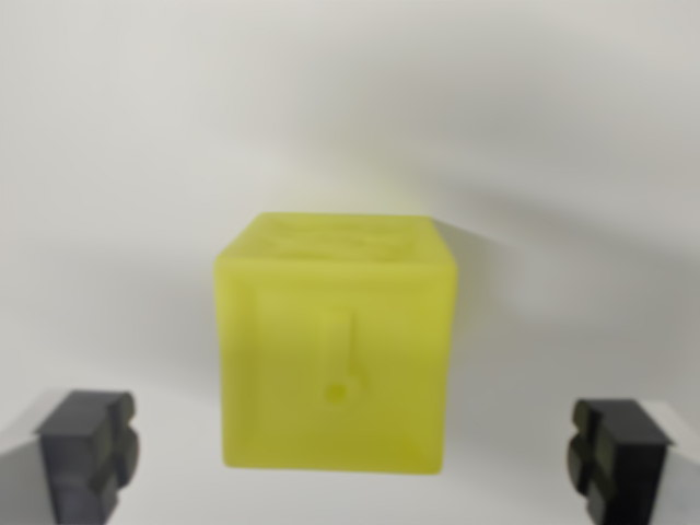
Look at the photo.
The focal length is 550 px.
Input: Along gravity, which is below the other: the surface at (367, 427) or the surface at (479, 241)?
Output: surface at (479, 241)
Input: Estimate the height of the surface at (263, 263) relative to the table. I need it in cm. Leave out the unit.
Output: 5.2
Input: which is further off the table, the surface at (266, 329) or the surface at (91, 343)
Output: surface at (266, 329)
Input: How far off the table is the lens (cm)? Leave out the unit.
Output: 16.5
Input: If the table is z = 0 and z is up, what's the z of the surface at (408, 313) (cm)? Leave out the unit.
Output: 5.3
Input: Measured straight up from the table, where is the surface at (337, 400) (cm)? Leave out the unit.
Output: 5.4
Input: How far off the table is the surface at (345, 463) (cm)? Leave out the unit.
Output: 5.4
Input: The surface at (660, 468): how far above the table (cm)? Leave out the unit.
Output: 8.7
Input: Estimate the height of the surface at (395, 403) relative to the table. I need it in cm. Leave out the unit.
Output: 5.4
